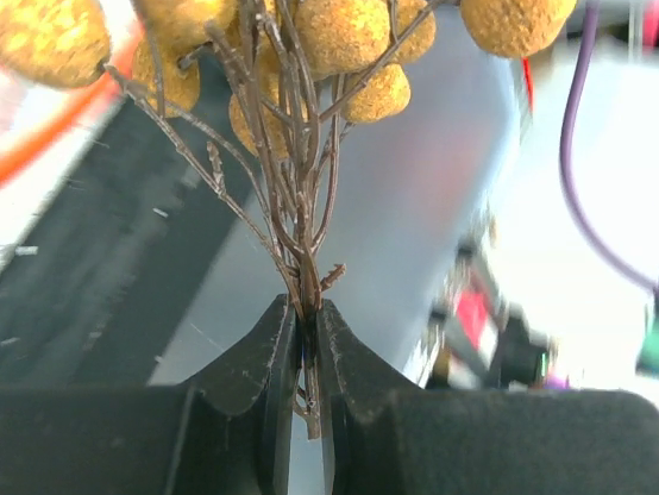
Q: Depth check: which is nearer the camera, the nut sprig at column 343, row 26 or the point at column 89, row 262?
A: the nut sprig at column 343, row 26
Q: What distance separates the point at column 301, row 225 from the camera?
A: 12.7 centimetres
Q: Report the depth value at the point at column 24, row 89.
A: 22.6 centimetres
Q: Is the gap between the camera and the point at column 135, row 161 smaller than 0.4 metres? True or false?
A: true
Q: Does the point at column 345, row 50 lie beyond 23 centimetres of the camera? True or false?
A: false
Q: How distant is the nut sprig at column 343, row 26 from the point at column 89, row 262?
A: 22.6 centimetres
